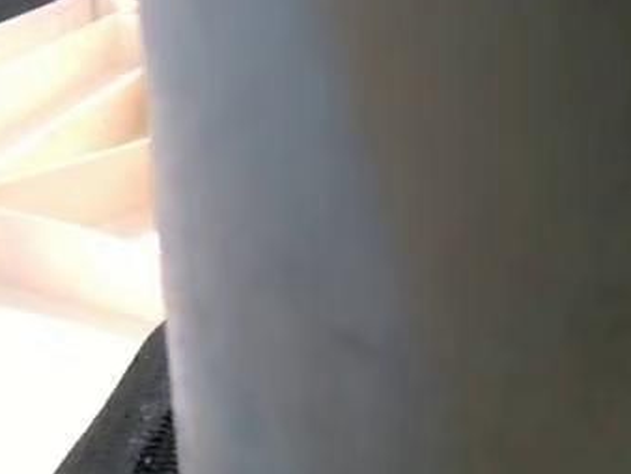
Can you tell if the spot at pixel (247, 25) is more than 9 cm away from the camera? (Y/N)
N.
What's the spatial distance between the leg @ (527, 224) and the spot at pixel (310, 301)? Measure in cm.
Around 1.5 cm.
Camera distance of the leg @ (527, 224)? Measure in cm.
Around 4.7 cm.
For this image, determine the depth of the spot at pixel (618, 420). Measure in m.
Around 0.054 m.
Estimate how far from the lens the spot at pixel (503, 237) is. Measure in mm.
Around 47 mm.
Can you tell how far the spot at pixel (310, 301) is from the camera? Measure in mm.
Around 51 mm.
